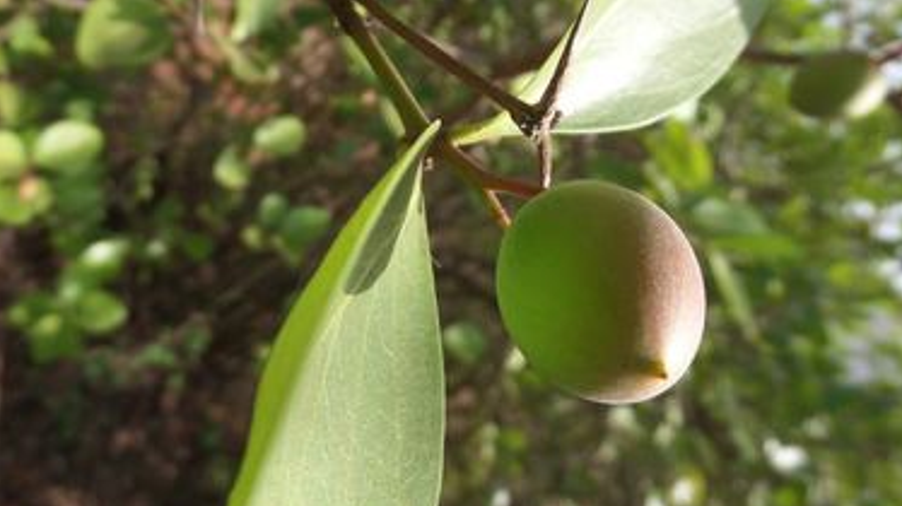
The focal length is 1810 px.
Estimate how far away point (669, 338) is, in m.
0.210
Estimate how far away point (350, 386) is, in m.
0.203
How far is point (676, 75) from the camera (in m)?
0.233
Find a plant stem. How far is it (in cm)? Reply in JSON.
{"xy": [442, 56], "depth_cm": 21.2}
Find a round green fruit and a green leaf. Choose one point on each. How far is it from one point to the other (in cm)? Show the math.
Round green fruit: pixel (601, 292), depth ≈ 20.7 cm
Green leaf: pixel (353, 377), depth ≈ 20.3 cm
Difference in the image plane ≈ 3.0 cm
Depth difference = 20.7 - 20.3 = 0.4 cm
Straight-line distance = sqrt(difference in the image plane^2 + depth difference^2) = sqrt(3.0^2 + 0.4^2) = 3.0 cm
